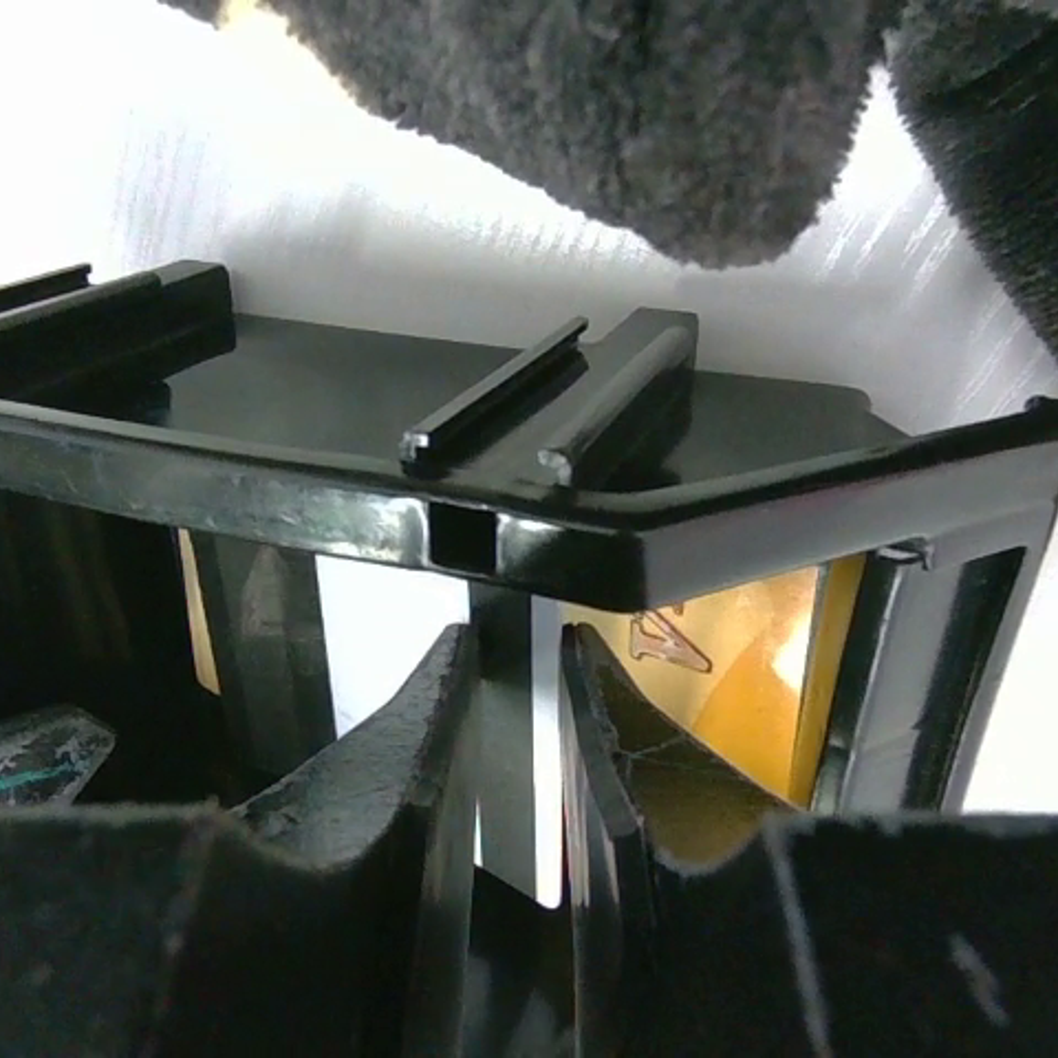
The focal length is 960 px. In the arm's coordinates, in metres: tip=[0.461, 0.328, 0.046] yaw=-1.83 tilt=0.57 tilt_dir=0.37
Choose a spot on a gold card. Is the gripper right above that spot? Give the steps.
Gold card: pixel (724, 640)
Where the gripper would land: (518, 639)
Gap right in the picture ≈ 0.029 m
Gap up in the picture ≈ -0.007 m
Picture right, in the arm's axes = (cos(yaw), sin(yaw)) = (cos(-1.83), sin(-1.83)) = (-0.256, -0.967)
Picture up, in the arm's axes = (-sin(yaw), cos(yaw)) = (0.967, -0.256)
Move = gap right · picture right + gap up · picture up = 0.029 · (-0.256, -0.967) + (-0.007) · (0.967, -0.256) = (-0.014, -0.026) m
Target = tip + move = (0.461, 0.328) + (-0.014, -0.026) = (0.447, 0.302) m
Length of the move = √((-0.014)² + (-0.026)²) = 0.030 m
Lined up (within 0.02 m)? 0.030 ≥ 0.02, so no
